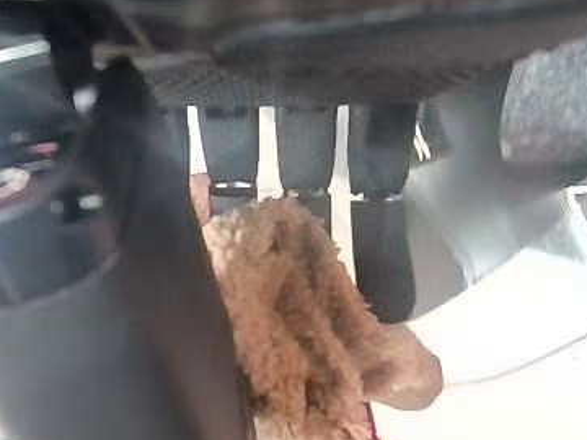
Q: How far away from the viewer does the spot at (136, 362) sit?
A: From the lens, the spot at (136, 362) is about 63 millimetres away.
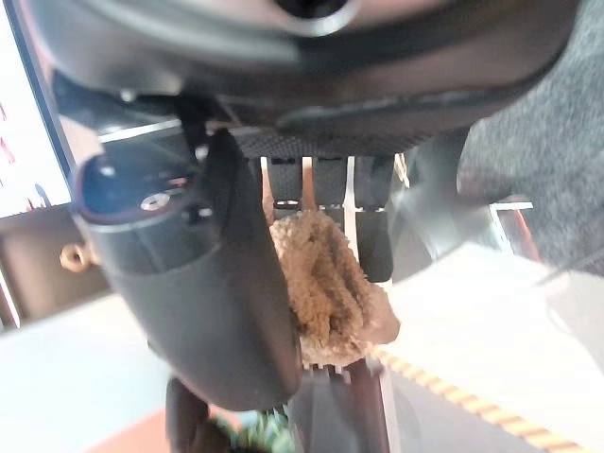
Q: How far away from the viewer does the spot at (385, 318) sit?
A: From the lens, the spot at (385, 318) is about 122 millimetres away.
